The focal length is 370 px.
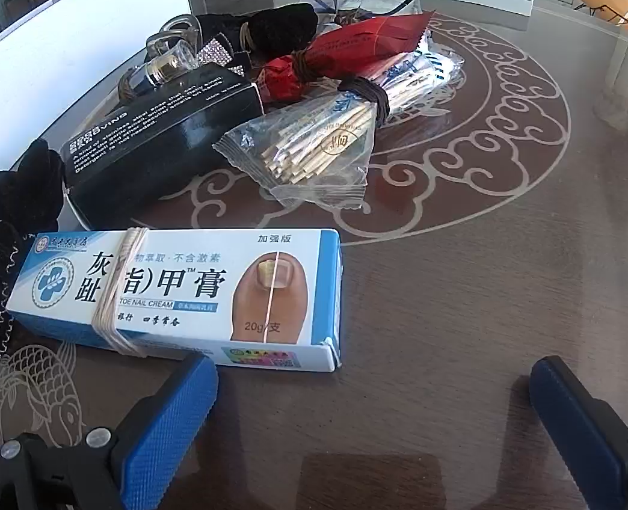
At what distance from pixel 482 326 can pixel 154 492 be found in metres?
0.111

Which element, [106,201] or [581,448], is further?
[106,201]

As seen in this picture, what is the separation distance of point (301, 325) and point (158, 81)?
0.545 feet

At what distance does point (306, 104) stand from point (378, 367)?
119 mm

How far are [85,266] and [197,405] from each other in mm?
72

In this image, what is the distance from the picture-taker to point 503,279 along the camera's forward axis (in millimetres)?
125

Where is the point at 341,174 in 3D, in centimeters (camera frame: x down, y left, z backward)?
(-3.1, -1.0, -14.2)

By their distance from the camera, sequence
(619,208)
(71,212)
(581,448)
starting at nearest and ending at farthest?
(581,448) → (619,208) → (71,212)

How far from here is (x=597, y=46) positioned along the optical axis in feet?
0.859

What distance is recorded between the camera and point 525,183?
15.2 cm

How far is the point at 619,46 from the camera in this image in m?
0.270

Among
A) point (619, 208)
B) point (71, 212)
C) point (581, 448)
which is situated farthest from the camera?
point (71, 212)

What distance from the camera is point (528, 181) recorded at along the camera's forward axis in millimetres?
153

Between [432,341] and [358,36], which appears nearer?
[432,341]

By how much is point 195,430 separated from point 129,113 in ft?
0.509

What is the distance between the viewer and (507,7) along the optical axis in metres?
0.310

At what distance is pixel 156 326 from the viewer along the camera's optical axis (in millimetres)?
106

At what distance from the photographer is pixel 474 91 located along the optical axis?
8.01 inches

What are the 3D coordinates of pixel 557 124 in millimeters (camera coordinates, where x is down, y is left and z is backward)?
(-80, -144, -178)

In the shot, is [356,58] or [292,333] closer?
[292,333]

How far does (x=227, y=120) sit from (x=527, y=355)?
0.527 feet

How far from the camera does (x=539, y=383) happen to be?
91 millimetres

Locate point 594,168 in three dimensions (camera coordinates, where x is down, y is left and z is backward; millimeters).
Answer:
(-48, -149, -154)
